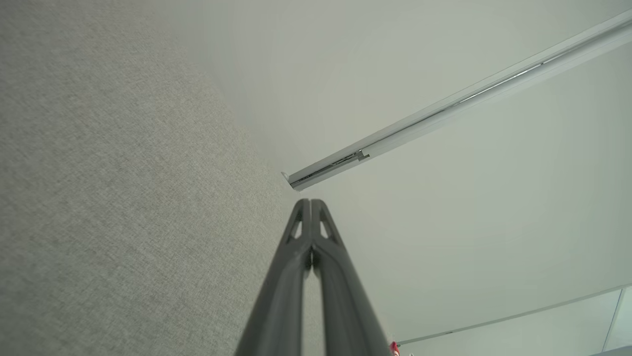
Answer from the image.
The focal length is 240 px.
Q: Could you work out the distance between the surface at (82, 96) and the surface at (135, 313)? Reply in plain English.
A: 15.8cm or so.
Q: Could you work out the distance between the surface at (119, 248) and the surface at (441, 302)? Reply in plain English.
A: 124.9cm or so.
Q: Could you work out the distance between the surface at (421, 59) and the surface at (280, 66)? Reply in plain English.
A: 36.4cm or so.
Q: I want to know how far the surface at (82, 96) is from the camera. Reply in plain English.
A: It's about 16.9cm away.
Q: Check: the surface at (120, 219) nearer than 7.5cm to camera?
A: no
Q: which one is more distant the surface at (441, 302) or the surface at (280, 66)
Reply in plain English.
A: The surface at (441, 302) sits farther back.
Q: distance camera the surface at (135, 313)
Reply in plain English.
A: I'd say 14.3cm.
